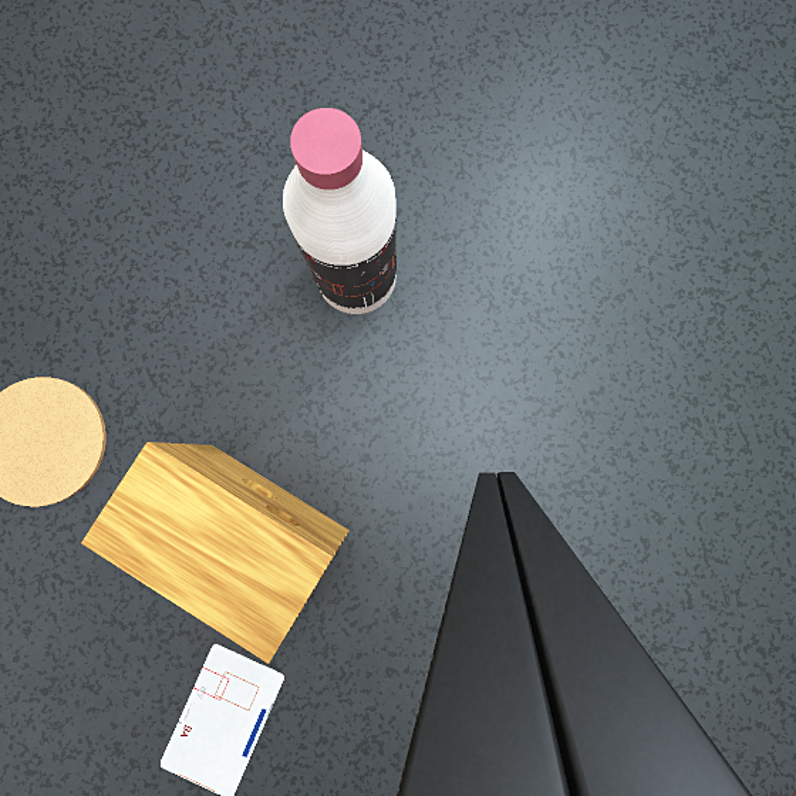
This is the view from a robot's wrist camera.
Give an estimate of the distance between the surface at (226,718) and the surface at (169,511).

177 mm

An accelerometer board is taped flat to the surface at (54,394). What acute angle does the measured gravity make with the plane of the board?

90 degrees

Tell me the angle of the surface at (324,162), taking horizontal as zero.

0 degrees

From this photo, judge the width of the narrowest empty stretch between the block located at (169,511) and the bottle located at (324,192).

131 mm

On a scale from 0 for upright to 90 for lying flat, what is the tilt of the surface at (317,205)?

26 degrees

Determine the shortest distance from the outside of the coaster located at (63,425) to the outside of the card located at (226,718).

144 mm

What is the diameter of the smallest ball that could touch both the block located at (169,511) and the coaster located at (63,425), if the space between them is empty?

60 mm

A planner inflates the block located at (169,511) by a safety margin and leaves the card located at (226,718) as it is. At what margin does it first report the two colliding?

45 mm

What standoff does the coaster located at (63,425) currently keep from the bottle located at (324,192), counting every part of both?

180 mm

